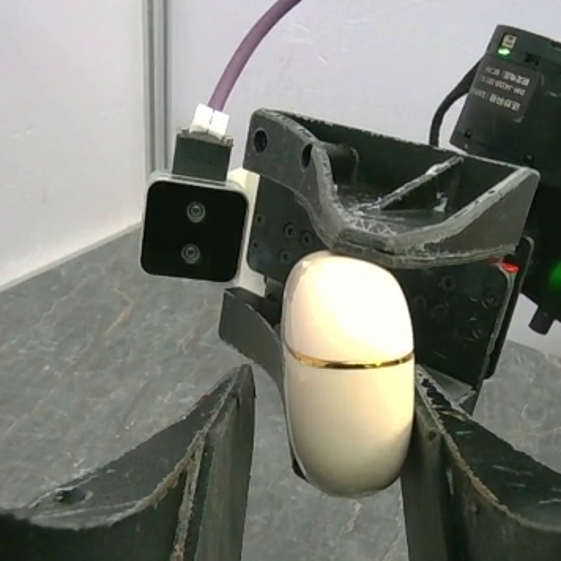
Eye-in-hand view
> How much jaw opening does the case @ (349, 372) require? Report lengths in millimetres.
24 millimetres
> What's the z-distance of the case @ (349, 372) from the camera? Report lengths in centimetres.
11 centimetres
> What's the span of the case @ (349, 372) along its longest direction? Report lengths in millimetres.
45 millimetres
